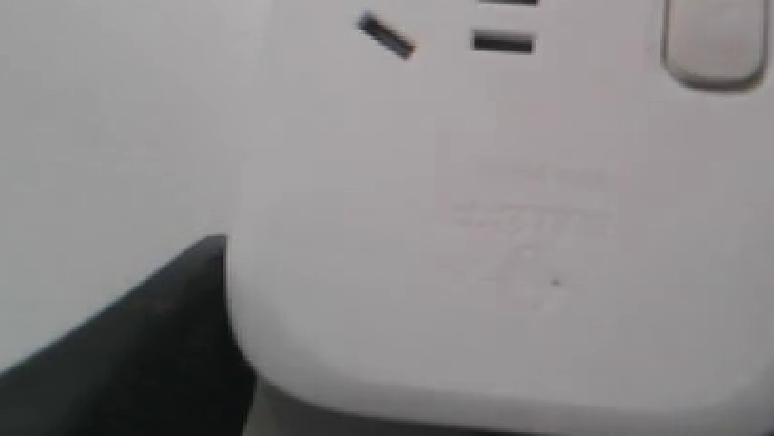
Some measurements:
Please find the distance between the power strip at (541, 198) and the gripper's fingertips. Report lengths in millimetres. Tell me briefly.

The gap between the jaw tips and the power strip at (541, 198) is about 24 millimetres.

